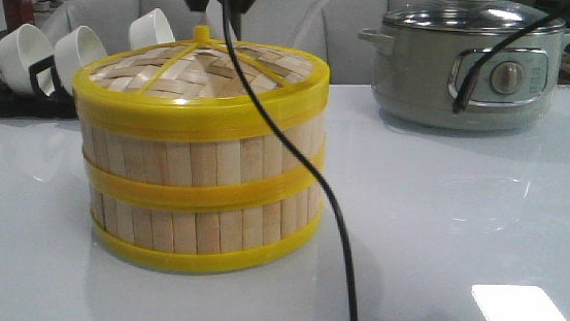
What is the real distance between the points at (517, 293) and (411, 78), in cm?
37.4
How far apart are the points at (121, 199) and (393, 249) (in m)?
0.23
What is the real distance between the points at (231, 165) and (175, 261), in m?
0.09
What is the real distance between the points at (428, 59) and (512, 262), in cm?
33.4
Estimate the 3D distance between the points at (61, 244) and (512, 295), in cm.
36.9
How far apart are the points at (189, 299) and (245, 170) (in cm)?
10.5
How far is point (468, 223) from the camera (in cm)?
47.7
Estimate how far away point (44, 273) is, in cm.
41.0
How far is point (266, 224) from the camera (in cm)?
40.0
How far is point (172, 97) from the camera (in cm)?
36.1
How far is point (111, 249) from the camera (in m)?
0.43
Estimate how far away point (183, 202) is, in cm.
37.4
